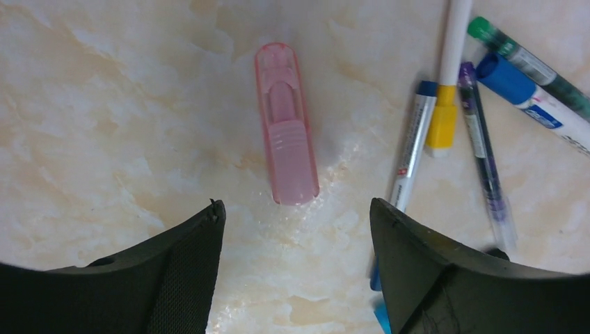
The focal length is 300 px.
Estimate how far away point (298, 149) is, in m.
0.159
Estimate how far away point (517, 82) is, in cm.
16.1
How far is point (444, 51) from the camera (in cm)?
15.8
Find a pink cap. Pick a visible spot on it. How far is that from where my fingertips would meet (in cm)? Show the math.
Where the fingertips would meet: at (299, 206), depth ≈ 14.9 cm
Pink cap: at (285, 125), depth ≈ 15.4 cm
Ahead = object depth − fingertip depth = 15.4 − 14.9 = 0.5 cm
Right of the fingertips ≈ -0.7 cm
Down from the fingertips ≈ -4.1 cm
Total distance = √(ahead² + right² + down²) = √(0.5² + (-0.7)² + (-4.1)²) = 4.2 cm
